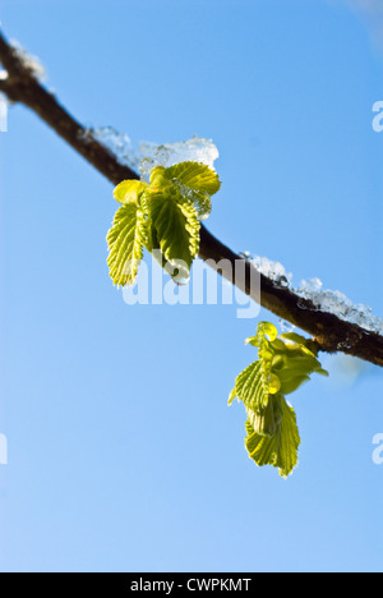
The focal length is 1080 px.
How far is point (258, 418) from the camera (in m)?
0.29
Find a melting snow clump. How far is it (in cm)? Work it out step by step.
Pixel: (153, 151)
Edge pixels: (82, 136), (217, 157)
Apparent span = sqrt((217 - 82)^2 + (157 - 136)^2) = 137 px
True span: about 3.4 cm
Depth = focal length * true span / apparent span = 1080 * 3.4 / 137 = 26.8 cm
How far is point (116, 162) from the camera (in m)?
0.25
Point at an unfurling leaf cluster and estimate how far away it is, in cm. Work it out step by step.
Pixel: (272, 392)
Edge pixels: (268, 464), (276, 329)
Apparent span = sqrt((276 - 268)^2 + (464 - 329)^2) = 135 px
True span: about 3.6 cm
Depth = focal length * true span / apparent span = 1080 * 3.6 / 135 = 28.8 cm
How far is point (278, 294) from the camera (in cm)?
26.7
